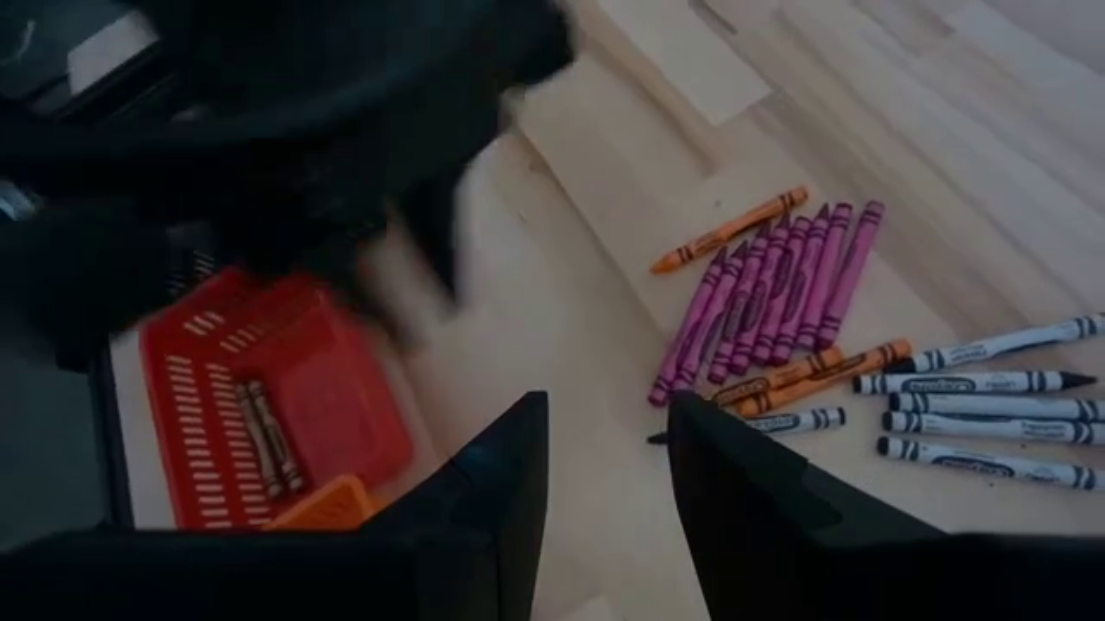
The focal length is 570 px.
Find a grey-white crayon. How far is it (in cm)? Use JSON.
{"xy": [1067, 475], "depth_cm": 22.4}
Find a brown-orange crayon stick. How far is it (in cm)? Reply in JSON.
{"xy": [826, 359], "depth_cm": 25.8}
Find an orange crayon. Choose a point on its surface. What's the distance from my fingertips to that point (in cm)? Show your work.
Where the fingertips would meet: at (609, 409), depth ~ 10.9 cm
Orange crayon: at (788, 199), depth ~ 29.9 cm
Forward = object depth - fingertip depth = 29.9 - 10.9 = 19.0 cm
Right of the fingertips ~ 11.4 cm
Down from the fingertips ~ -7.9 cm
Distance = sqrt(forward**2 + right**2 + down**2) = sqrt(19.0**2 + 11.4**2 + (-7.9)**2) = 23.5 cm
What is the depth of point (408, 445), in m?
0.30
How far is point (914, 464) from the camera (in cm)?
24.6
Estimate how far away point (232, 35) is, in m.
0.14
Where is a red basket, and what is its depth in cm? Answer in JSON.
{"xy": [270, 333], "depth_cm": 35.8}
